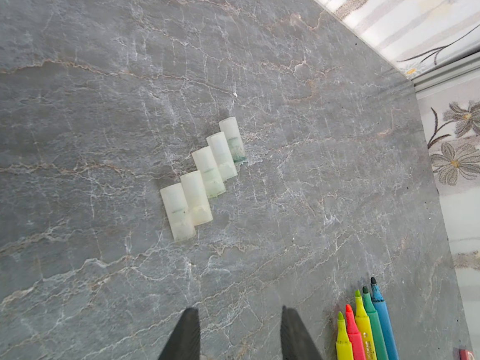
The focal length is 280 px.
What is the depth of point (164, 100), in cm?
21.4
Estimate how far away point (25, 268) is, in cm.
14.0
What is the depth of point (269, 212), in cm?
26.3
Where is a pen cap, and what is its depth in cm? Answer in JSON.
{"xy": [173, 195], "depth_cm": 19.0}
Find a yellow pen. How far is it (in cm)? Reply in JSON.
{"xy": [363, 321], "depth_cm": 30.6}
